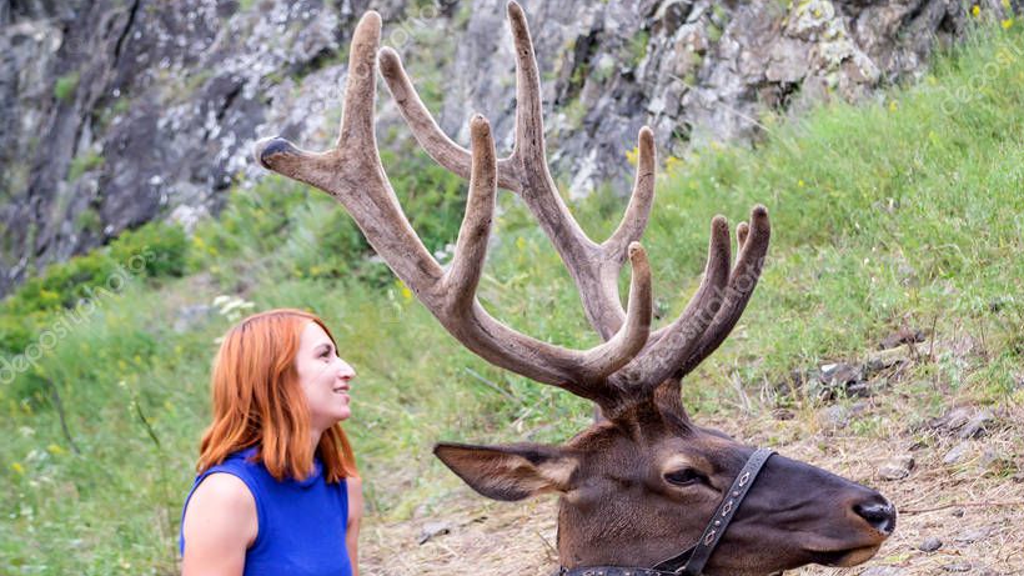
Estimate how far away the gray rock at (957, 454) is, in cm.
573.4
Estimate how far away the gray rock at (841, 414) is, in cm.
640.6
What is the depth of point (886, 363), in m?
6.707
